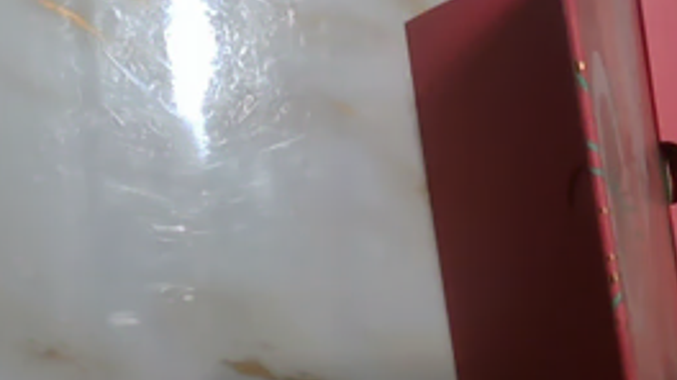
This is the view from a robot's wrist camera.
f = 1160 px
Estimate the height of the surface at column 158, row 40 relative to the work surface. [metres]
0.000 m

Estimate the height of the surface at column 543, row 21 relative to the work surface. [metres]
0.067 m

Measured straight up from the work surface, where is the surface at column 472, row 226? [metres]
0.020 m

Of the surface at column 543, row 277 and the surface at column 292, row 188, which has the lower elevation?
the surface at column 292, row 188

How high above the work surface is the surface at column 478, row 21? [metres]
0.044 m

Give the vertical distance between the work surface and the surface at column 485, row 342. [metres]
0.016 m

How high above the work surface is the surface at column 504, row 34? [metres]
0.052 m

